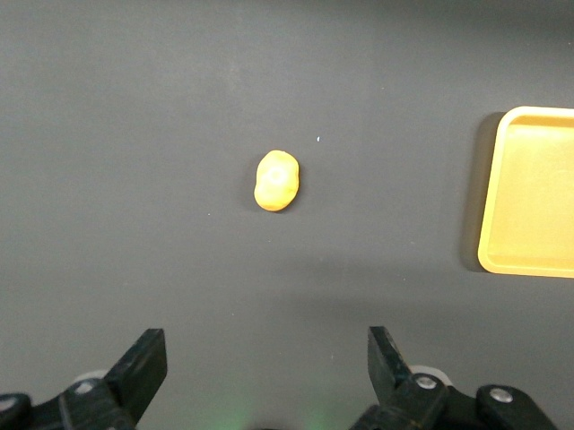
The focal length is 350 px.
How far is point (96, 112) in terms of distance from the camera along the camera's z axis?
1.831 ft

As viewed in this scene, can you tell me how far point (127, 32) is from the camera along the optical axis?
1.759ft

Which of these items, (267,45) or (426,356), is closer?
(267,45)

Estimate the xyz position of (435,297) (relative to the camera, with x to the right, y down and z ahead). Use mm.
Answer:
(254, 138, 603)

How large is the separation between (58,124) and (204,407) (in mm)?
559

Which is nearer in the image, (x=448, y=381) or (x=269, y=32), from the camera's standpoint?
(x=269, y=32)

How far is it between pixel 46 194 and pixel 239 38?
1.361ft

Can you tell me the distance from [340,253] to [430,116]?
0.266 meters

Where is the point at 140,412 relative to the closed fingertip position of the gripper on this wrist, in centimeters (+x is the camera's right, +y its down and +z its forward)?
(-4.4, 0.9, -3.8)

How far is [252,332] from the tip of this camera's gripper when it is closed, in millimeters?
482

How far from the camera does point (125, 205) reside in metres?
0.585

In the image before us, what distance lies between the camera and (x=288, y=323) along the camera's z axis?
61.7 cm

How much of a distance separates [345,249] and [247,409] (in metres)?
0.358

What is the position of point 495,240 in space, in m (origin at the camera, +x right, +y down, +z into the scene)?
(0.344, 0.036, 0.577)

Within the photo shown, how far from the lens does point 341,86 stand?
54.4 cm

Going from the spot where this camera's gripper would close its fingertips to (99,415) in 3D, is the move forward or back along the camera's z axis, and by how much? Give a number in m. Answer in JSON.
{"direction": "back", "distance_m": 0.076}

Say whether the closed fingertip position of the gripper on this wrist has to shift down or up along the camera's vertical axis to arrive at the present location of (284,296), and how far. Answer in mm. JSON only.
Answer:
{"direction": "down", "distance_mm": 73}

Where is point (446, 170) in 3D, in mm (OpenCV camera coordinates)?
(255, -79, 564)

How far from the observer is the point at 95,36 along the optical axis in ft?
1.764

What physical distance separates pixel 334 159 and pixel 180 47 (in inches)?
11.77

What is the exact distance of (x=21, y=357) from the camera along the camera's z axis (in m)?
0.638

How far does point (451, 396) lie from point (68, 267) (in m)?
0.668

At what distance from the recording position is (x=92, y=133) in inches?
22.22

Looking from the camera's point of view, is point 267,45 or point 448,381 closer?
point 267,45

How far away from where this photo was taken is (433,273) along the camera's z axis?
0.595 meters
